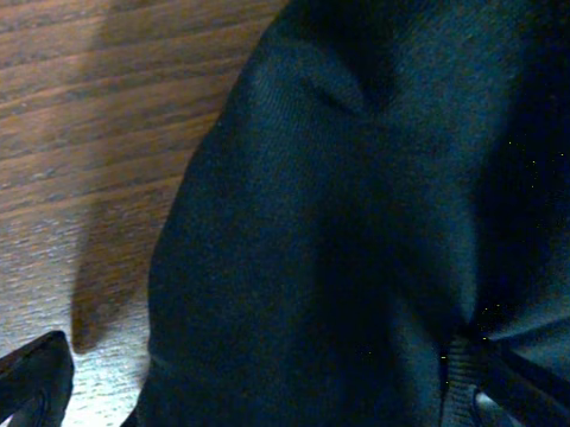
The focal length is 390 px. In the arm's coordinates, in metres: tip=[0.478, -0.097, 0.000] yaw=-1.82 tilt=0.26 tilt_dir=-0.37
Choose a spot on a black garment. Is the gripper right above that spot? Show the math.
Black garment: at (406, 217)
Going straight down, the gripper lands at: (257, 343)
Gap right in the picture ≈ 0.036 m
Gap up in the picture ≈ 0.033 m
Picture right, in the arm's axes = (cos(yaw), sin(yaw)) = (cos(-1.82), sin(-1.82)) = (-0.247, -0.969)
Picture up, in the arm's axes = (-sin(yaw), cos(yaw)) = (0.969, -0.247)
Move = gap right * picture right + gap up * picture up = 0.036 * (-0.247, -0.969) + 0.033 * (0.969, -0.247) = (0.023, -0.043) m
Goal = tip + move = (0.478, -0.097) + (0.023, -0.043) = (0.501, -0.140) m
Length of the move = sqrt(0.023^2 + (-0.043)^2) = 0.049 m
Lined up (within 0.02 m)? 0.049 >= 0.02, so no
